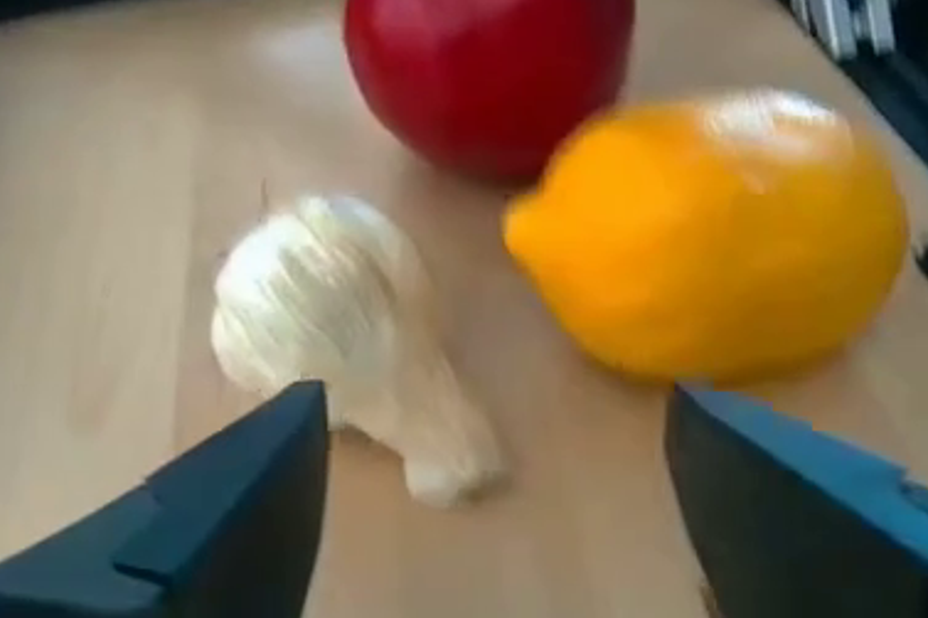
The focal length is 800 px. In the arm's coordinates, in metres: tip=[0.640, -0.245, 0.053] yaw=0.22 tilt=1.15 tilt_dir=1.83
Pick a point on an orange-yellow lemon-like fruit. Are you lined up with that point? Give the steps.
Orange-yellow lemon-like fruit: at (712, 232)
Where the gripper would land if lowered vertically: (507, 567)
Offset right in the picture ≈ 0.037 m
Offset up in the picture ≈ 0.035 m
Picture right, in the arm's axes = (cos(yaw), sin(yaw)) = (cos(0.22), sin(0.22)) = (0.976, 0.218)
Picture up, in the arm's axes = (-sin(yaw), cos(yaw)) = (-0.218, 0.976)
Move = offset right * picture right + offset up * picture up = 0.037 * (0.976, 0.218) + 0.035 * (-0.218, 0.976) = (0.028, 0.042) m
Target = tip + move = (0.640, -0.245) + (0.028, 0.042) = (0.668, -0.203) m
Length of the move = sqrt(0.028^2 + 0.042^2) = 0.050 m
Lined up (within 0.02 m)? 0.050 >= 0.02, so no
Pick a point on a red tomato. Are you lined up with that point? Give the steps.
Red tomato: at (488, 20)
Where the gripper would land if lowered vertically: (507, 567)
Offset right in the picture ≈ 0.005 m (as if seen from straight overhead; perspective puts the point's pixel left of the landing spot)
Offset up in the picture ≈ 0.097 m
Picture right, in the arm's axes = (cos(yaw), sin(yaw)) = (cos(0.22), sin(0.22)) = (0.976, 0.218)
Picture up, in the arm's axes = (-sin(yaw), cos(yaw)) = (-0.218, 0.976)
Move = offset right * picture right + offset up * picture up = 0.005 * (0.976, 0.218) + 0.097 * (-0.218, 0.976) = (-0.016, 0.096) m
Target = tip + move = (0.640, -0.245) + (-0.016, 0.096) = (0.624, -0.149) m
Length of the move = sqrt((-0.016)^2 + 0.096^2) = 0.097 m
Lined up (within 0.02 m)? 0.097 >= 0.02, so no
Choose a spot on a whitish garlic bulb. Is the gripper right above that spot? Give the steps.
Whitish garlic bulb: at (333, 321)
Where the gripper would land if lowered vertically: (507, 567)
Offset right in the picture ≈ -0.027 m
Offset up in the picture ≈ 0.032 m
Picture right, in the arm's axes = (cos(yaw), sin(yaw)) = (cos(0.22), sin(0.22)) = (0.976, 0.218)
Picture up, in the arm's axes = (-sin(yaw), cos(yaw)) = (-0.218, 0.976)
Move = offset right * picture right + offset up * picture up = -0.027 * (0.976, 0.218) + 0.032 * (-0.218, 0.976) = (-0.033, 0.025) m
Target = tip + move = (0.640, -0.245) + (-0.033, 0.025) = (0.607, -0.220) m
Length of the move = sqrt((-0.033)^2 + 0.025^2) = 0.041 m
Lined up (within 0.02 m)? 0.041 >= 0.02, so no
